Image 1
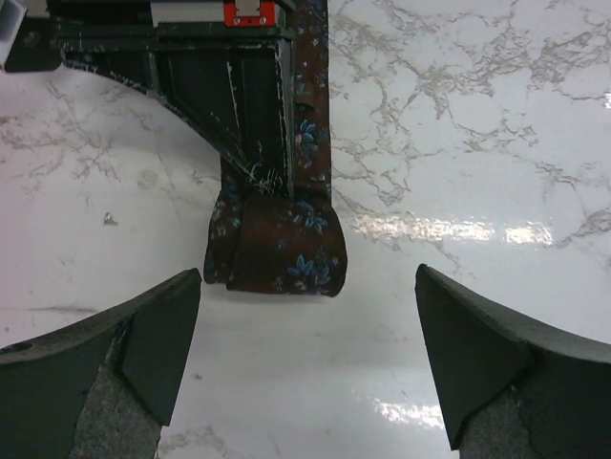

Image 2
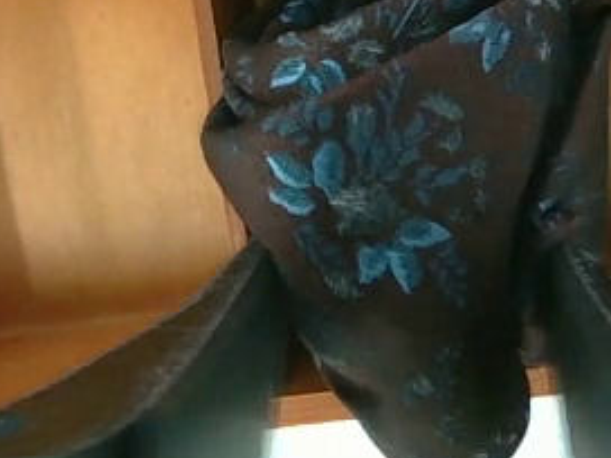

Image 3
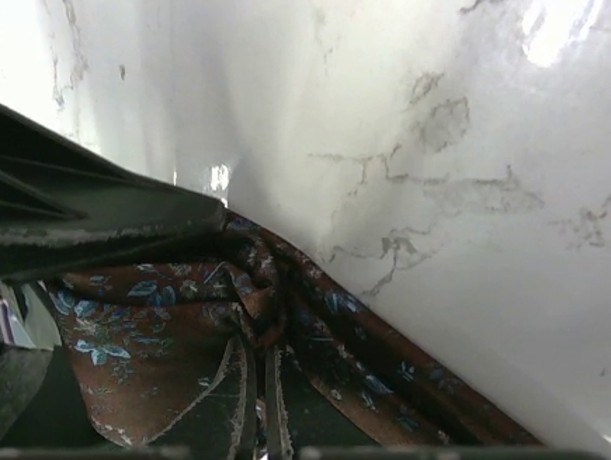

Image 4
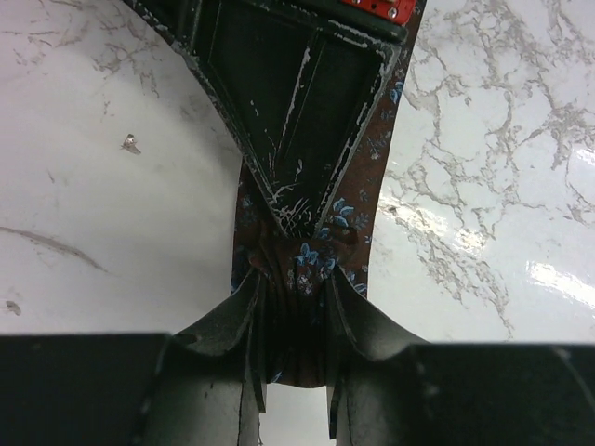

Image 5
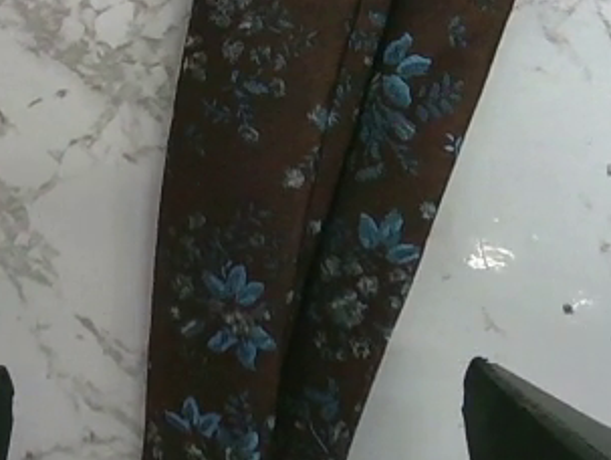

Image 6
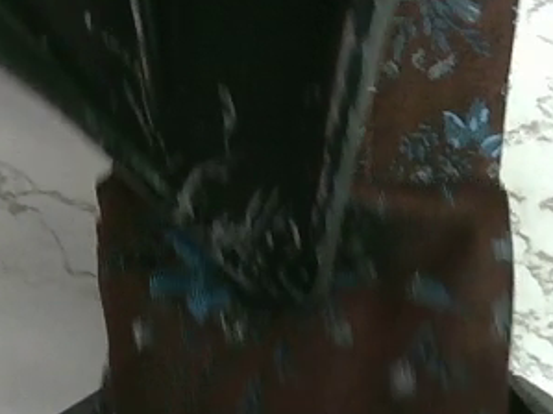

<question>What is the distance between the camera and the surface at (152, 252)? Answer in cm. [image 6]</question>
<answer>10.8 centimeters</answer>
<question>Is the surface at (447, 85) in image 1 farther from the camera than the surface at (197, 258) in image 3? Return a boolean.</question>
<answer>true</answer>
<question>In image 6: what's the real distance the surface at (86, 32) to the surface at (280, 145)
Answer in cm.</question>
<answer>2.5 centimeters</answer>
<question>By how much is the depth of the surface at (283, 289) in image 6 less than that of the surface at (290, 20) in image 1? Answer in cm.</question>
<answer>11.1 centimeters</answer>
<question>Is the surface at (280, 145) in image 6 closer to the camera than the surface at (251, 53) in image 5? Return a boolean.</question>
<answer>true</answer>
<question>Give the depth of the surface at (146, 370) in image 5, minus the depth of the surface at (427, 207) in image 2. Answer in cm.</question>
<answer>5.0 centimeters</answer>
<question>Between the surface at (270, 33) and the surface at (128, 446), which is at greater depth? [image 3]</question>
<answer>the surface at (128, 446)</answer>
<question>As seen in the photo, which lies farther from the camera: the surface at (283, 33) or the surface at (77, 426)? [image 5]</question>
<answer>the surface at (77, 426)</answer>
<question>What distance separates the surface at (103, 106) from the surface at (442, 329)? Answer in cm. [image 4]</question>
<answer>18.5 centimeters</answer>
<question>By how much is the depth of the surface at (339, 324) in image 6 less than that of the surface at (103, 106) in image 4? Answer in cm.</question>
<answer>4.9 centimeters</answer>
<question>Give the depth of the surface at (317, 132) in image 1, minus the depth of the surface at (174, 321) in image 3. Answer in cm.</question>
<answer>7.2 centimeters</answer>
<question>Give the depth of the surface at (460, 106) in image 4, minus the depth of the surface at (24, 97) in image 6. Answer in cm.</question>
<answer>2.7 centimeters</answer>
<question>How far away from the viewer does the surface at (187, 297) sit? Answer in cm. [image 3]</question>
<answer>13.9 centimeters</answer>
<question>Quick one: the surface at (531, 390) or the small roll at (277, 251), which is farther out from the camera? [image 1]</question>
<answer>the small roll at (277, 251)</answer>
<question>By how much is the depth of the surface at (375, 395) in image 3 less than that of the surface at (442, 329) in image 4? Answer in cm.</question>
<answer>4.7 centimeters</answer>
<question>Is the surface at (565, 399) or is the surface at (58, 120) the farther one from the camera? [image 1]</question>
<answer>the surface at (58, 120)</answer>
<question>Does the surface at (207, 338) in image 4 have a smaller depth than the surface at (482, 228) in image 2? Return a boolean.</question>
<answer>true</answer>
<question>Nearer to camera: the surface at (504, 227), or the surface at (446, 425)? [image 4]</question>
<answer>the surface at (446, 425)</answer>
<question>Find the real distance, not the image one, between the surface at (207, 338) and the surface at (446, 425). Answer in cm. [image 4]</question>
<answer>5.1 centimeters</answer>
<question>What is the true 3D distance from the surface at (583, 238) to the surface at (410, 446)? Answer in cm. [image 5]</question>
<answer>5.9 centimeters</answer>
